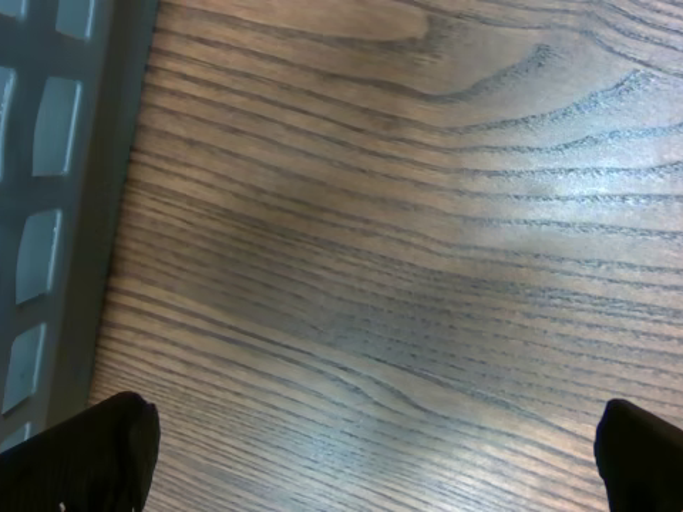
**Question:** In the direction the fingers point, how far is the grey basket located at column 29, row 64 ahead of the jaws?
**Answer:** Something like 4.2 centimetres.

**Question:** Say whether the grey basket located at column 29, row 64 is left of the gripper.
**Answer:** Yep.

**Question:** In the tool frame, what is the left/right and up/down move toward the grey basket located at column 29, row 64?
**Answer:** The gripper should go 7.7 centimetres to the left and 6.6 centimetres up.

